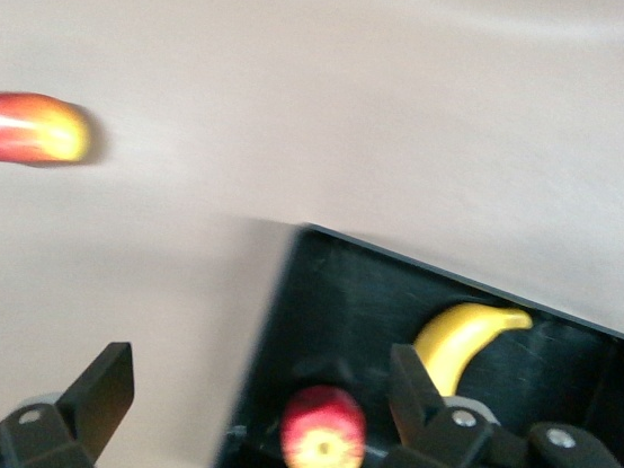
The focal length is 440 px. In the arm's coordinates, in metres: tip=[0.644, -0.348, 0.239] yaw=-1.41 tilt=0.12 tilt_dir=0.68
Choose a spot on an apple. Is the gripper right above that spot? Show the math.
Apple: at (321, 427)
Going straight down, the gripper lands at: (293, 272)
Gap right in the image ≈ 0.023 m
Gap up in the image ≈ -0.116 m
Image right, in the arm's axes = (cos(yaw), sin(yaw)) = (cos(-1.41), sin(-1.41)) = (0.160, -0.987)
Image up, in the arm's axes = (-sin(yaw), cos(yaw)) = (0.987, 0.160)
Move = gap right × image right + gap up × image up = 0.023 × (0.160, -0.987) + (-0.116) × (0.987, 0.160) = (-0.111, -0.041) m
New position = tip + move = (0.644, -0.348) + (-0.111, -0.041) = (0.533, -0.389) m
Length of the move = √((-0.111)² + (-0.041)²) = 0.118 m
Lined up (within 0.02 m)? 0.118 ≥ 0.02, so no
